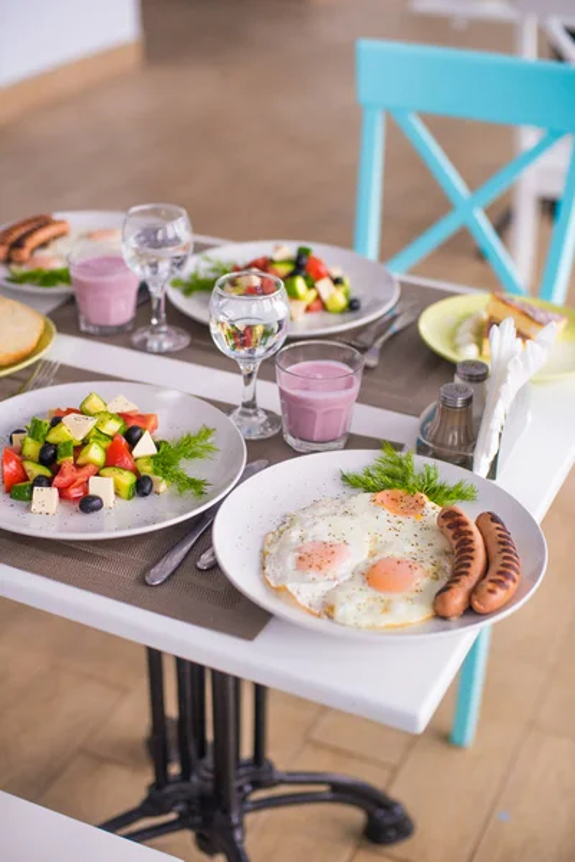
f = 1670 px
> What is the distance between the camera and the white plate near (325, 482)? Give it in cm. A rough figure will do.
138 cm or so.
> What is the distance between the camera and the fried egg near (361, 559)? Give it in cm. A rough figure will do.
126 cm or so.
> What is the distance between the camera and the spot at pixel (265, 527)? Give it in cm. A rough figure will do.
132 cm or so.
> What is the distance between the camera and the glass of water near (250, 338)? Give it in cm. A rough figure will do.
144 cm or so.
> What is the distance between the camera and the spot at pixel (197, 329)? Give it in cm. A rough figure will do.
169 cm or so.
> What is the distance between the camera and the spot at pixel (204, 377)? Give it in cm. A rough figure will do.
159 cm or so.
